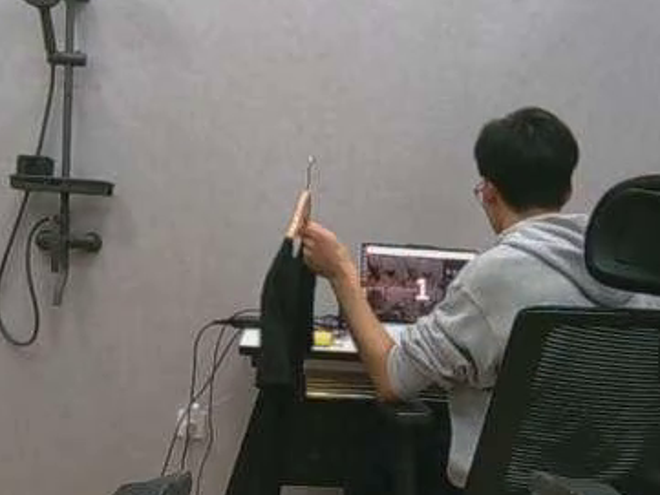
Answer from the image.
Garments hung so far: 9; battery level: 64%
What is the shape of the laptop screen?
The laptop screen is rectangular.
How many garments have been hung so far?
Nine garments have been hung so far.
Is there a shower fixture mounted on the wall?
Yes, a shower fixture is mounted on the wall.
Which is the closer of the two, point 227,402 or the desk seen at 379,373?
The desk seen at 379,373.
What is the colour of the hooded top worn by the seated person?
The hooded top is grey.
